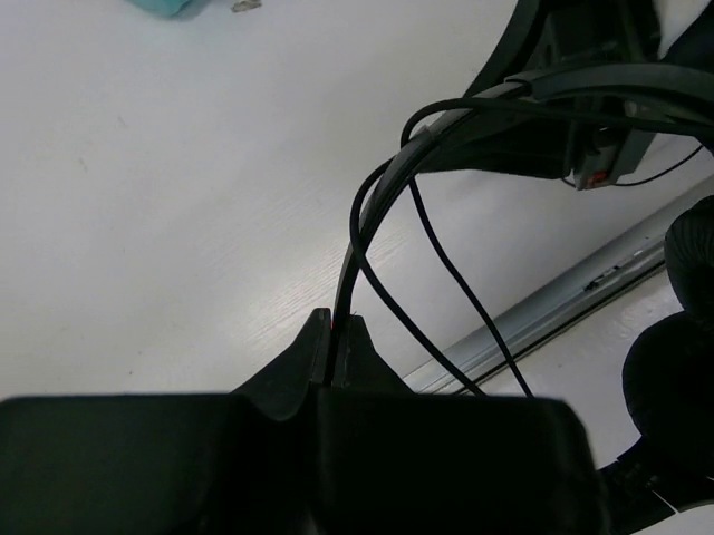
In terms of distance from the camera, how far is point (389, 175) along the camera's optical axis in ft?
0.36

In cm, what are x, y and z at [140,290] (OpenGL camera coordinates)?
(-22.8, -2.0, -45.8)

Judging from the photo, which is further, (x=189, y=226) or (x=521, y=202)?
(x=189, y=226)

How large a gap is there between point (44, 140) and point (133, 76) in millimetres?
125

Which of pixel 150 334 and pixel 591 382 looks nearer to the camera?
pixel 591 382

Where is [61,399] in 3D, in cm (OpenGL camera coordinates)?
(-2.4, -1.0, -3.5)

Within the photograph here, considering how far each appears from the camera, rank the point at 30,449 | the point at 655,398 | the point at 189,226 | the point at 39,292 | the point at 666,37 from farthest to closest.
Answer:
the point at 39,292, the point at 189,226, the point at 655,398, the point at 666,37, the point at 30,449

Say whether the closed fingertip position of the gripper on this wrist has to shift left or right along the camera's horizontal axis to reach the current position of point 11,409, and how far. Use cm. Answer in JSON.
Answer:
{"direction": "left", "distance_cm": 2.1}

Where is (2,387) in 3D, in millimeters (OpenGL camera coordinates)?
(-402, -132, -492)

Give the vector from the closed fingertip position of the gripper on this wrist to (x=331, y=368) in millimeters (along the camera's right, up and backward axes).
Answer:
(1, -4, 54)

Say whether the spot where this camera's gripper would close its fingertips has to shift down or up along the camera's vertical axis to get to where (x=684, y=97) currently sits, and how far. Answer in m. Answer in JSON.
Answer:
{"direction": "up", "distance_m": 0.056}

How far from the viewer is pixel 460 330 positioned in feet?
1.33

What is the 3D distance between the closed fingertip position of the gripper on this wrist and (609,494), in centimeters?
12.7

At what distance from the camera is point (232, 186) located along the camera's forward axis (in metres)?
0.44

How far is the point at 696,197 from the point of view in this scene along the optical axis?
1.209 ft

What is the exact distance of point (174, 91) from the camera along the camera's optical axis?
441 mm

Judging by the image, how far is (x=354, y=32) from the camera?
40.9 centimetres

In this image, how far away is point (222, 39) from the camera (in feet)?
1.41

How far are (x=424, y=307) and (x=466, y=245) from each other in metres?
0.07

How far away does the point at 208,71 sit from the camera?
1.426 ft

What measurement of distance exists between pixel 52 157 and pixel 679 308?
0.63m

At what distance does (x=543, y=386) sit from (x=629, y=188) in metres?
0.19

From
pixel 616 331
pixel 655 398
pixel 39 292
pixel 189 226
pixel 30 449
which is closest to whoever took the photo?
pixel 30 449

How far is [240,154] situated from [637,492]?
401 mm

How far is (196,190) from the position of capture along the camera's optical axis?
442mm

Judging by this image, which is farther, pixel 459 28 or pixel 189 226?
pixel 189 226
